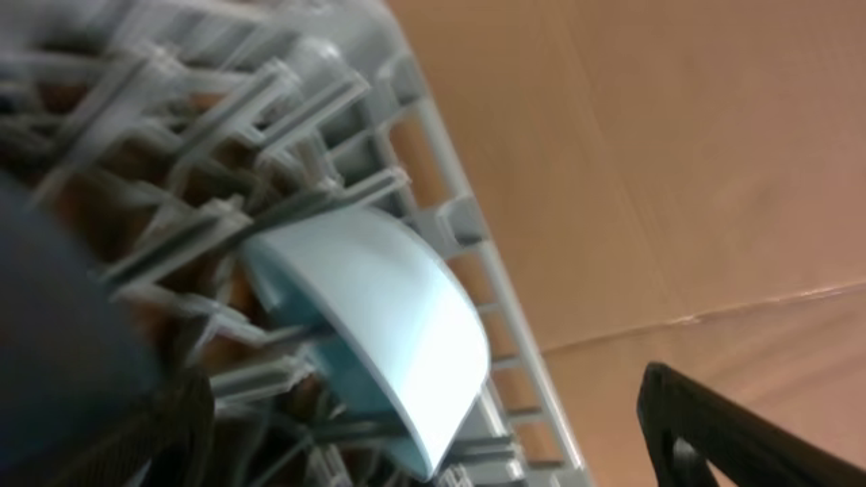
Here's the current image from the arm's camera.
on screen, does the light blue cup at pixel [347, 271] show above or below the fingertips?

above

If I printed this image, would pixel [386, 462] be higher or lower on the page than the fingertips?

lower

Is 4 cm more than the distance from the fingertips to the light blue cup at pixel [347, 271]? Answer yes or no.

no

